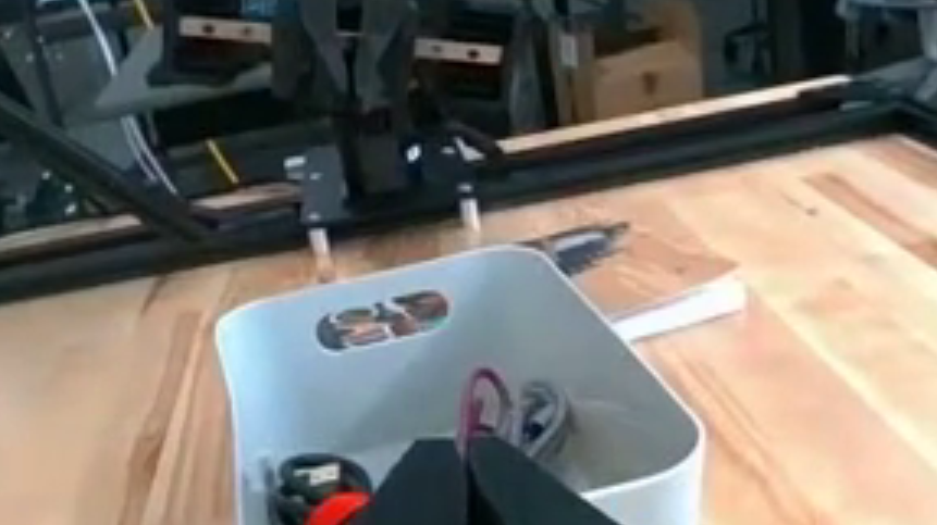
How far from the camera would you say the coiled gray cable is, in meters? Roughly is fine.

0.43

